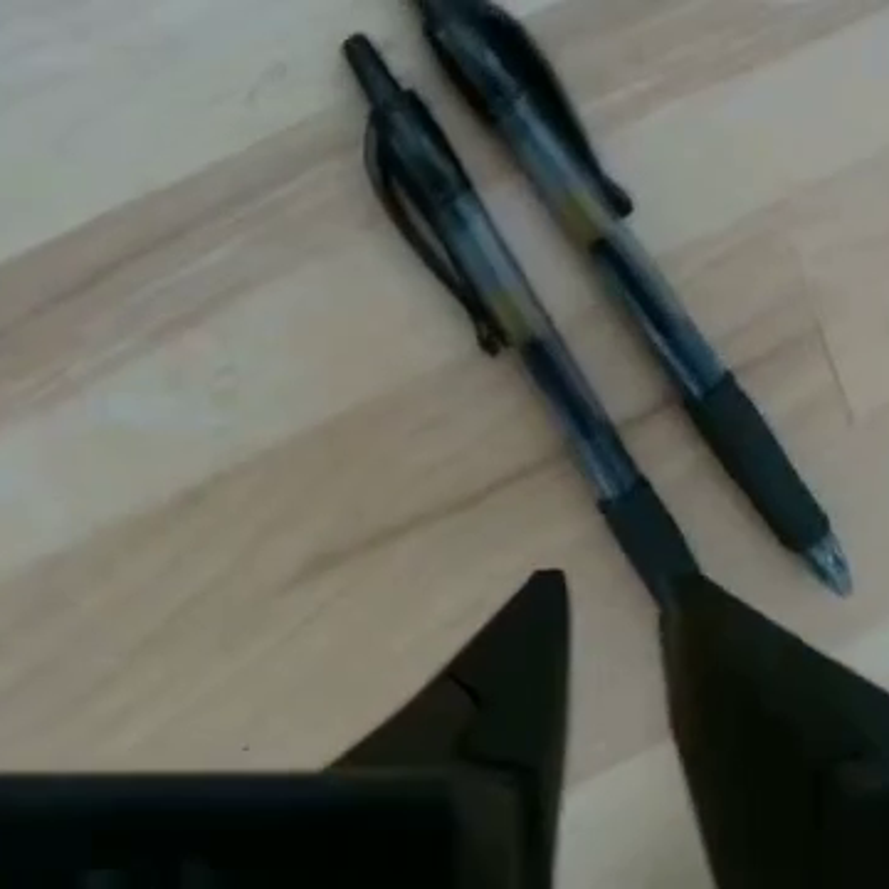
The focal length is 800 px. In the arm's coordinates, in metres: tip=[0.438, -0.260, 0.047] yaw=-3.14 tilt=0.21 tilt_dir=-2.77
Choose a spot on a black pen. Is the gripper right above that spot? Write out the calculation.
Black pen: pixel (423, 188)
Going straight down, the gripper lands at: (532, 478)
Error right in the picture ≈ -0.020 m
Error up in the picture ≈ 0.055 m
Picture right, in the arm's axes = (cos(yaw), sin(yaw)) = (cos(-3.14), sin(-3.14)) = (-1.000, -0.002)
Picture up, in the arm's axes = (-sin(yaw), cos(yaw)) = (0.002, -1.000)
Move = error right * picture right + error up * picture up = -0.020 * (-1.000, -0.002) + 0.055 * (0.002, -1.000) = (0.020, -0.055) m
Goal = tip + move = (0.438, -0.260) + (0.020, -0.055) = (0.458, -0.315) m
Distance to move = sqrt(0.020^2 + (-0.055)^2) = 0.059 m
Lined up (within 0.02 m)? 0.059 >= 0.02, so no
